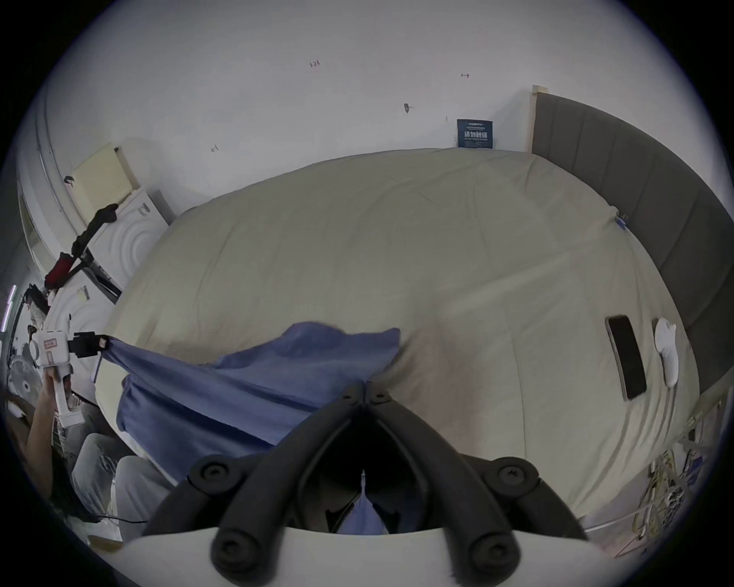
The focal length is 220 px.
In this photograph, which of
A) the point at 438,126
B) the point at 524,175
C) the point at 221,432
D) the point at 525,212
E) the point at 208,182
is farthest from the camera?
the point at 208,182

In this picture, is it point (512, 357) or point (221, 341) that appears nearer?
point (512, 357)

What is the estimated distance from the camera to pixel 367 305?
0.32 metres

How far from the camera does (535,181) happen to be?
1.468ft

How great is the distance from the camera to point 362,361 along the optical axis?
0.26 m

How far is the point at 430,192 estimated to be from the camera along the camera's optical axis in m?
0.48

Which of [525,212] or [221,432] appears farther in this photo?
[525,212]

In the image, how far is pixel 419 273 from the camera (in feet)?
1.10

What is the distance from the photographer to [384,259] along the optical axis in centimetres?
36.9

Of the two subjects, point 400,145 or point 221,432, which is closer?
point 221,432

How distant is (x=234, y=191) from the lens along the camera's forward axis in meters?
0.92

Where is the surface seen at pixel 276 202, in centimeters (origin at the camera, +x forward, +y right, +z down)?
(63.5, -29.9, -30.1)

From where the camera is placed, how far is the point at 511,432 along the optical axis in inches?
6.91

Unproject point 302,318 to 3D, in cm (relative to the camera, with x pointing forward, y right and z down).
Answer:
(32.6, -10.1, 3.9)

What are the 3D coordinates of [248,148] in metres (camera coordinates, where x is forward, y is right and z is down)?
(0.823, -0.595, -0.728)

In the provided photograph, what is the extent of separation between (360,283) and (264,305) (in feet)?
0.57

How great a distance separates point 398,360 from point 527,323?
0.19 meters

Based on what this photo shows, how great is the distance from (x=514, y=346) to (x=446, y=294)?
123 mm

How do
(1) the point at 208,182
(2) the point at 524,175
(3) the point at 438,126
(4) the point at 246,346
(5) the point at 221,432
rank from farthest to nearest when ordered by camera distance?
(1) the point at 208,182
(3) the point at 438,126
(2) the point at 524,175
(4) the point at 246,346
(5) the point at 221,432

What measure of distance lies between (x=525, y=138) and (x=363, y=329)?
1.18 meters

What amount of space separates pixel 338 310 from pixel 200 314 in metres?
0.33

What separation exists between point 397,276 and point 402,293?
0.04m

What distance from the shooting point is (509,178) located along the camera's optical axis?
1.573 feet
